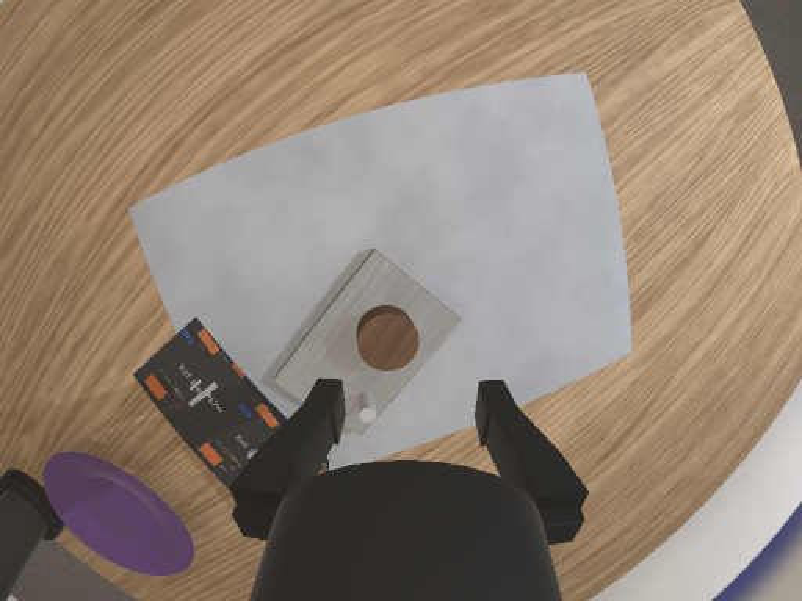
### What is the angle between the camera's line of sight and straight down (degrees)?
18

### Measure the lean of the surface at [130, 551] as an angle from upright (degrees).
69

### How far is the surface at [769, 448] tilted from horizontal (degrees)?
90

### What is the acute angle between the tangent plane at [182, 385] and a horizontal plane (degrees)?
8

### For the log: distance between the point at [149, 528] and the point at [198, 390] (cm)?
18

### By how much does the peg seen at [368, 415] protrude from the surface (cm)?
2

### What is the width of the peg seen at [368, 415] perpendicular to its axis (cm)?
1

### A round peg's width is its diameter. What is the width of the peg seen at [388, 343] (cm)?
4

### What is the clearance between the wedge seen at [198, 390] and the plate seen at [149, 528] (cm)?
6

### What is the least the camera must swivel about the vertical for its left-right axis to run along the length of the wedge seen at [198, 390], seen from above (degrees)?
56

